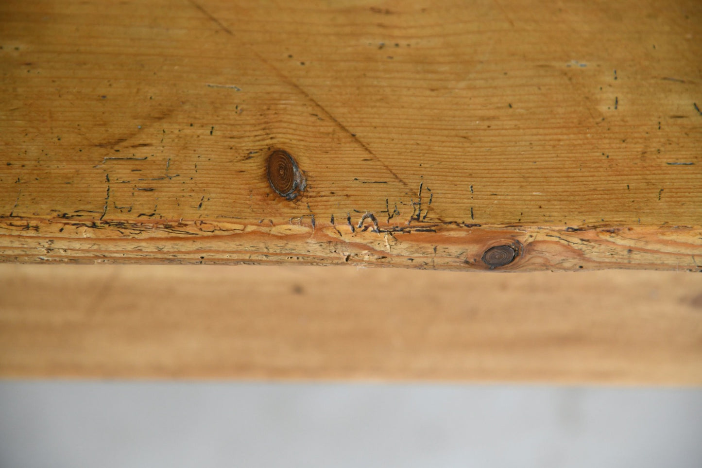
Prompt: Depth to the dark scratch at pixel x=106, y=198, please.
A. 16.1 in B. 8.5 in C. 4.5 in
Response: B.

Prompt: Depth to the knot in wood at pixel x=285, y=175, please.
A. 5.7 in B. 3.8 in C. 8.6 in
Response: C.

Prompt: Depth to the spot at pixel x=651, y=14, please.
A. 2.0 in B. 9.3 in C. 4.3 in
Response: B.

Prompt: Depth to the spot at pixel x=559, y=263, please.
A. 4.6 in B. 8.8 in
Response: B.

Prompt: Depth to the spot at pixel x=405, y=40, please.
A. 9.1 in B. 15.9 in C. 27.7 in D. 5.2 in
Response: A.

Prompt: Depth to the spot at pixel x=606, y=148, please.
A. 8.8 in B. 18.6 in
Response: A.

